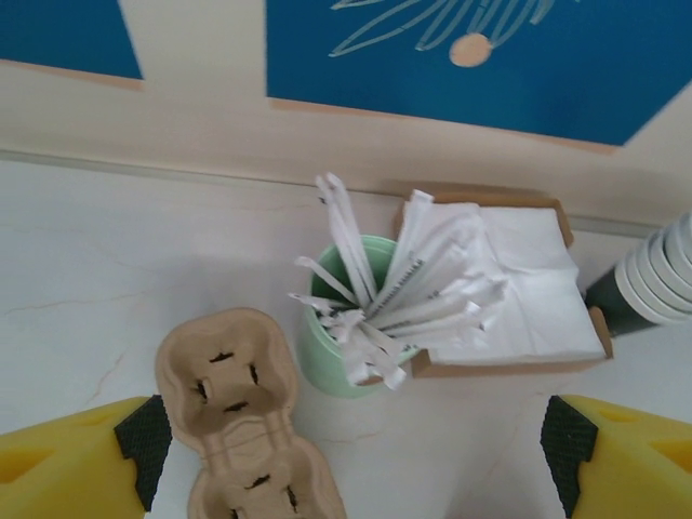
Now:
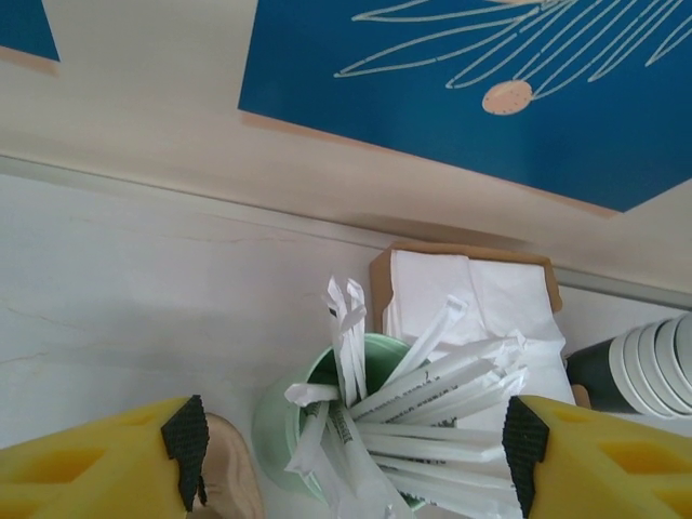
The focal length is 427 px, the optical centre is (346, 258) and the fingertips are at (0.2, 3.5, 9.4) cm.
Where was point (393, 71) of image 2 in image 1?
[373, 44]
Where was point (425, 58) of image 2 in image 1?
[393, 29]
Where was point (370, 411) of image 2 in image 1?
[379, 307]
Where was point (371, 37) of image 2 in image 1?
[349, 20]
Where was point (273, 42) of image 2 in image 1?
[281, 37]
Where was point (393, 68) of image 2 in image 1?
[372, 42]
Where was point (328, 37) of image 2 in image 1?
[318, 25]
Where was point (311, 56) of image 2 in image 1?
[310, 43]
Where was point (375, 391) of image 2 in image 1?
[380, 290]
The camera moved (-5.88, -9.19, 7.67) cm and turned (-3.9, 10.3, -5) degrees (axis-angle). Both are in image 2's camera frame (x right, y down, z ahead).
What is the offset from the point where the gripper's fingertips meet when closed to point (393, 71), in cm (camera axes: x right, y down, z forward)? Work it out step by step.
Same point in image 1: (373, 44)
Lens distortion: small
Without the rotation = (373, 44) rotated by (3.9, -10.3, 5) degrees = (316, 6)
Disparity in x = 316 - 393 = -77 px
Pixels from centre = 316 - 346 = -30 px
Depth = (focal length * move right - pixels from centre * move ahead) / disparity = (427 * (-5.88) - (-30) * 7.67) / (-77) = (-2510.76 - (-230.1)) / (-77) = -2280.66 / (-77) = 29.6 cm
Right of the camera = (x - centre x) * depth / focal length = (393 - 346) * 29.6 / 427 = 3.3 cm
Down from the camera = (y - centre y) * depth / focal length = (71 - 258) * 29.6 / 427 = -13.0 cm
From the fingertips = (right, down, depth) - fingertips = (3.3, -13.0, 29.6) - (0.2, 3.5, 9.4) = (3.1, -16.5, 20.2) cm
Between the fingers? no
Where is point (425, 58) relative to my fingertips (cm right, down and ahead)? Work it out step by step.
Same point in image 1: (393, 29)
Lens distortion: small
Without the rotation = (393, 29) rotated by (3.9, -10.3, 5) degrees = (338, -6)
Disparity in x = 338 - 425 = -87 px
Pixels from centre = 338 - 346 = -8 px
Depth = (focal length * move right - pixels from centre * move ahead) / disparity = (427 * (-5.88) - (-8) * 7.67) / (-87) = (-2510.76 - (-61.36)) / (-87) = -2449.4 / (-87) = 28.2 cm
Right of the camera = (x - centre x) * depth / focal length = (425 - 346) * 28.2 / 427 = 5.2 cm
Down from the camera = (y - centre y) * depth / focal length = (58 - 258) * 28.2 / 427 = -13.2 cm
From the fingertips = (right, down, depth) - fingertips = (5.2, -13.2, 28.2) - (0.2, 3.5, 9.4) = (5.0, -16.7, 18.8) cm
Between the fingers? no
